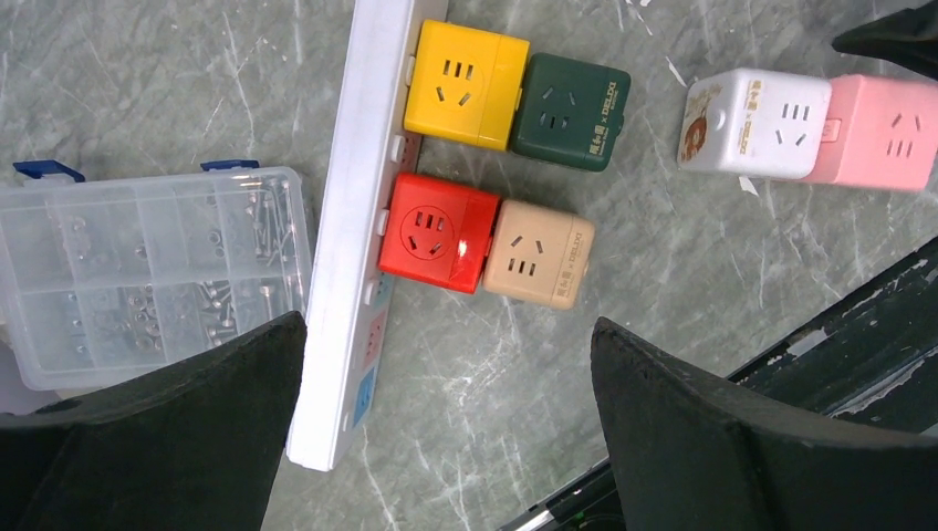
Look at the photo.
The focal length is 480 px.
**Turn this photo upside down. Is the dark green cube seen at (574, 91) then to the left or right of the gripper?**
left

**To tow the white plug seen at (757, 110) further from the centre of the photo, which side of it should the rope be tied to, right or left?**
right

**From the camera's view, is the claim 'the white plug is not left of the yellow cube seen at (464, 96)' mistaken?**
no

